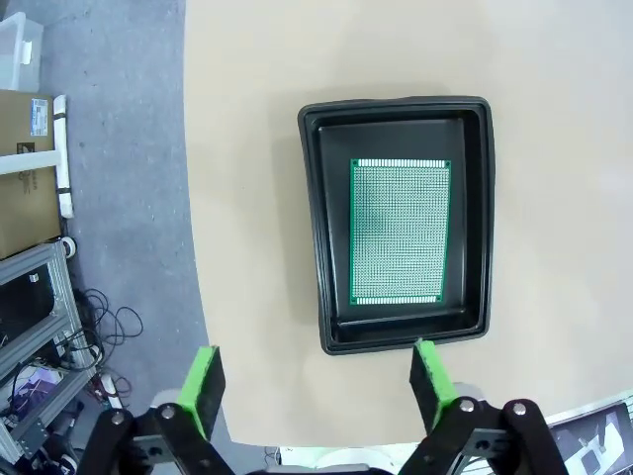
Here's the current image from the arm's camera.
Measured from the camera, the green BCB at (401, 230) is 27.7 centimetres away.
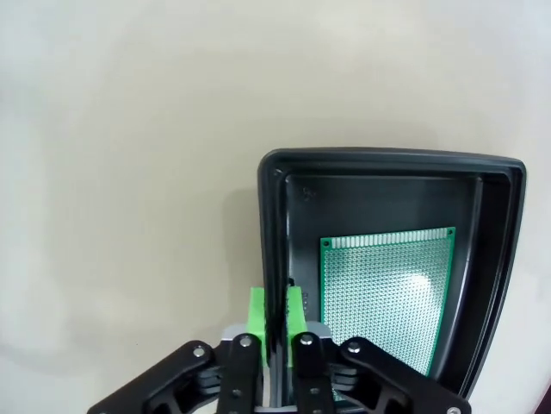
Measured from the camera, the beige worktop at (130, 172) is 14.5 centimetres away.
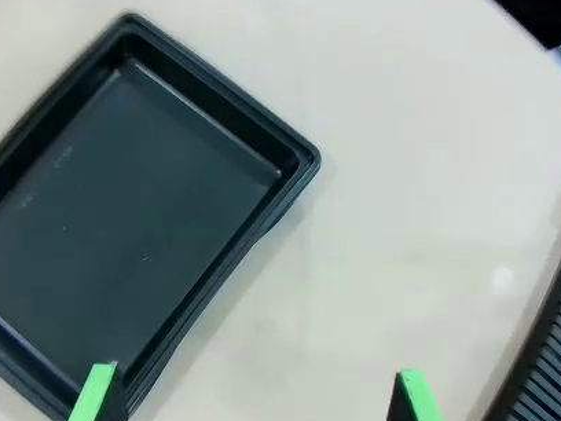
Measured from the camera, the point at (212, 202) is 26.9 centimetres away.
